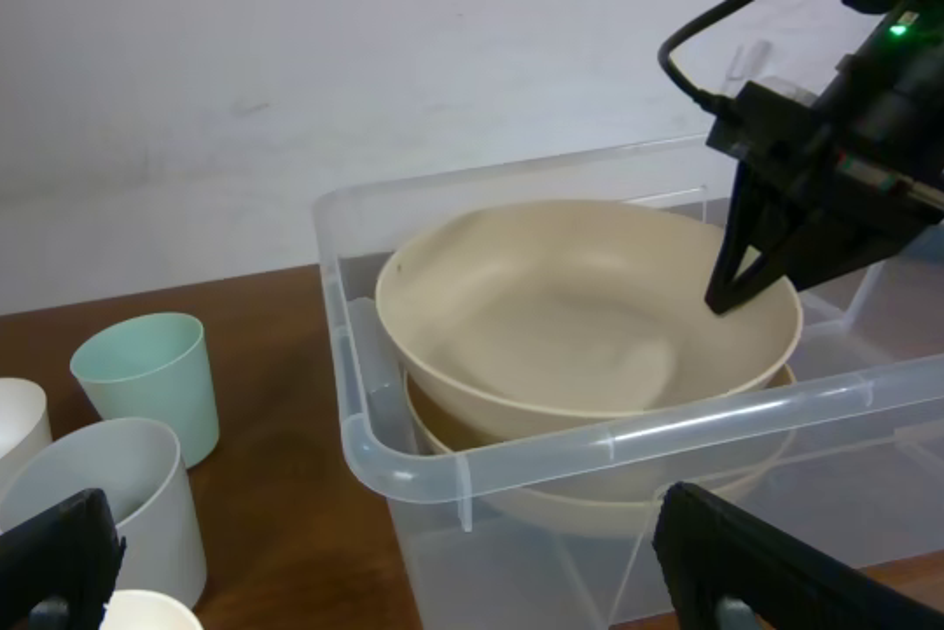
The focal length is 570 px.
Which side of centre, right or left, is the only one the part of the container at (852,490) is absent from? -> Left.
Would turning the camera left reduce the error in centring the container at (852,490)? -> No.
